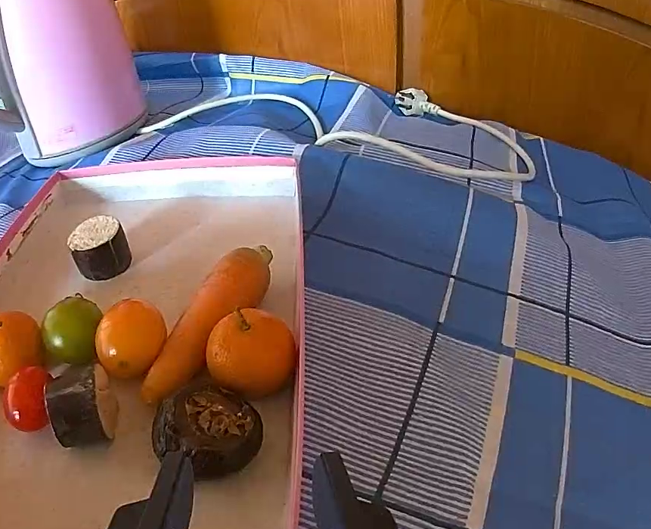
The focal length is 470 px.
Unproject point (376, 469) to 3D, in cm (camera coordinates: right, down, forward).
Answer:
(2.3, 8.1, 17.4)

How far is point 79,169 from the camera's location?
1.024ft

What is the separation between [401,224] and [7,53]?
0.367 m

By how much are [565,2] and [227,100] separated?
367 mm

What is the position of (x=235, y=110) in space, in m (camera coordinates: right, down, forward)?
(-0.088, -0.162, 0.460)

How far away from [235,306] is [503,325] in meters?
0.148

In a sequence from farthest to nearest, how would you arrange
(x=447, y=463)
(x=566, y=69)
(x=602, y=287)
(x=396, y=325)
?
(x=566, y=69) > (x=602, y=287) > (x=396, y=325) > (x=447, y=463)

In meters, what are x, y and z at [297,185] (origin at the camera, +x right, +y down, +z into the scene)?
(-0.016, -0.049, 0.286)

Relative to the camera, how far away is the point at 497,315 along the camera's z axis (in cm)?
25.4

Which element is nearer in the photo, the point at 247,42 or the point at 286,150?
the point at 286,150

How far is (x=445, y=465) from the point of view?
177 mm

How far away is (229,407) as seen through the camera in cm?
16.9

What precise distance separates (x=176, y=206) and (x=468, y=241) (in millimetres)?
201

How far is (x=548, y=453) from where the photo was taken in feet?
0.598

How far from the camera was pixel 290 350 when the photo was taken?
0.608ft

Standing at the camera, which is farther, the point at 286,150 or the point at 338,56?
the point at 338,56

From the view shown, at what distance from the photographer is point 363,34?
0.464 meters

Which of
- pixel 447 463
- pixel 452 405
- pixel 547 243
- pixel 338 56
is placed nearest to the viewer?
pixel 447 463

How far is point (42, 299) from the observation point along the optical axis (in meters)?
0.239

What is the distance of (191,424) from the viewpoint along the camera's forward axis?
159 mm

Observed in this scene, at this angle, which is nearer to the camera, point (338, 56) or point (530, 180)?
point (530, 180)

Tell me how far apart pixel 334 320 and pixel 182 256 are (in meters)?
0.102

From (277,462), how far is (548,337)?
0.168m
